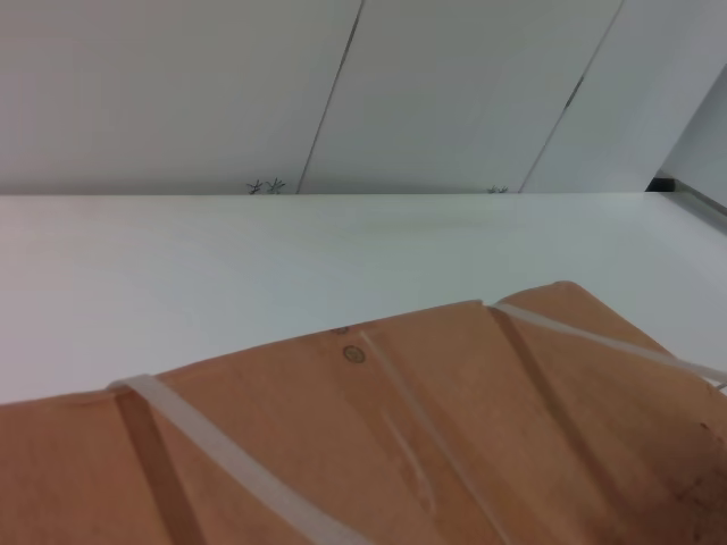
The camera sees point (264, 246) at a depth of 539 mm.
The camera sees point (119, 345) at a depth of 401 mm.
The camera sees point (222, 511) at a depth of 316 mm.
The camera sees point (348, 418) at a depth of 389 mm.
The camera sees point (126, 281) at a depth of 451 mm.
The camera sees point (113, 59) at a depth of 484 mm.
